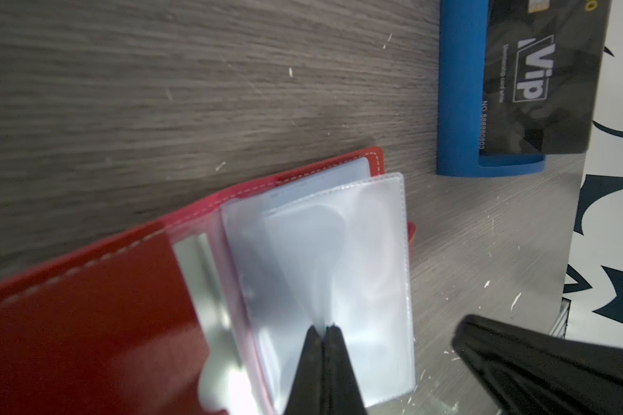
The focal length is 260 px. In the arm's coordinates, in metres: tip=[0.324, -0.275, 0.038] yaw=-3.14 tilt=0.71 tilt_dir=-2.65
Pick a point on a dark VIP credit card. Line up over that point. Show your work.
Dark VIP credit card: at (536, 73)
Spot straight below the gripper: (299, 332)
Gap right in the image ≈ 0.133 m
Gap up in the image ≈ 0.105 m
Image right, in the arm's axes = (cos(yaw), sin(yaw)) = (cos(-3.14), sin(-3.14)) = (-1.000, -0.002)
Image up, in the arm's axes = (-sin(yaw), cos(yaw)) = (0.002, -1.000)
Move = gap right · image right + gap up · image up = 0.133 · (-1.000, -0.002) + 0.105 · (0.002, -1.000) = (-0.133, -0.105) m
New position = tip + move = (0.324, -0.275) + (-0.133, -0.105) = (0.191, -0.380) m
Length of the move = √((-0.133)² + (-0.105)²) = 0.169 m
Lined up already (within 0.02 m)? 0.169 ≥ 0.02, so no
